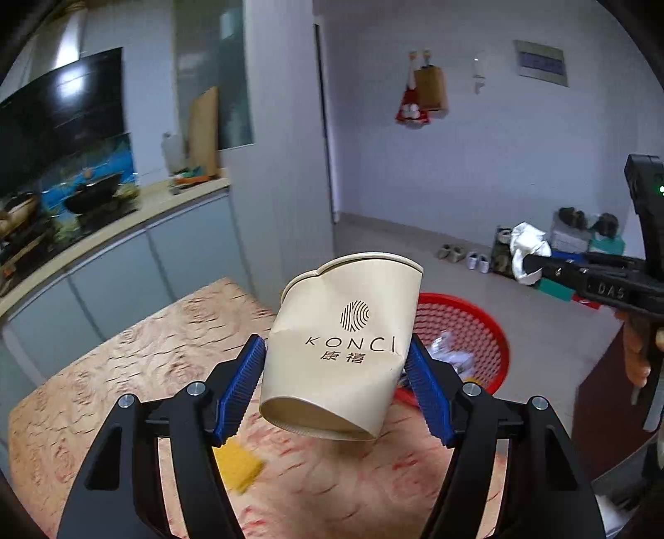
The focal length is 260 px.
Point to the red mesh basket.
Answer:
(473, 328)

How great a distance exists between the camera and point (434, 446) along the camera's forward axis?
0.185 metres

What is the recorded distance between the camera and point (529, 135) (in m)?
1.118

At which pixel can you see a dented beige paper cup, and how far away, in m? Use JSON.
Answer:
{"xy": [344, 353], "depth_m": 0.099}

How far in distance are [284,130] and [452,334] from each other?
0.812 meters

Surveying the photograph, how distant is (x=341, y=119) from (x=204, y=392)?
93.73 inches

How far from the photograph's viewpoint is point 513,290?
138.6 centimetres

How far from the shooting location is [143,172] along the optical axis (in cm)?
103.6

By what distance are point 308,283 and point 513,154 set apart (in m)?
1.880

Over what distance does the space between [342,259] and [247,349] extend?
0.066 metres

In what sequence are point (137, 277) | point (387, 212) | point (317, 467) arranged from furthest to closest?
point (387, 212) → point (137, 277) → point (317, 467)

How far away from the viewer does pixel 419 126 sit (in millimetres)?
1608

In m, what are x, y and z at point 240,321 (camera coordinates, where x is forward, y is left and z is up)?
(0.360, 0.136, -0.067)

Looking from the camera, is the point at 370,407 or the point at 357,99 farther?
the point at 357,99

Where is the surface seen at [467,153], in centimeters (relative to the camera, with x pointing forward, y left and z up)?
(149.3, -96.9, 87.3)

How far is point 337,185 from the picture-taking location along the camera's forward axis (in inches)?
93.79

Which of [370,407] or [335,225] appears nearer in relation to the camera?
[370,407]

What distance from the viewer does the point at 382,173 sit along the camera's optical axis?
6.642ft

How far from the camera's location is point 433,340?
0.414 meters
